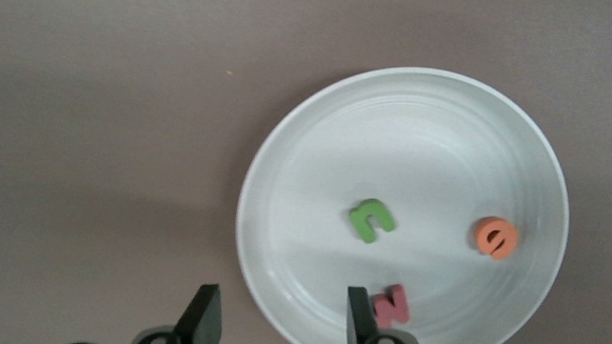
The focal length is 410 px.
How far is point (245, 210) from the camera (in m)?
0.246
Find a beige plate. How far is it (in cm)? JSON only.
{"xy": [394, 139], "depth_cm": 25.2}
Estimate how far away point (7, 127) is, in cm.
26.4
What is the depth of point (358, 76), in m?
0.223
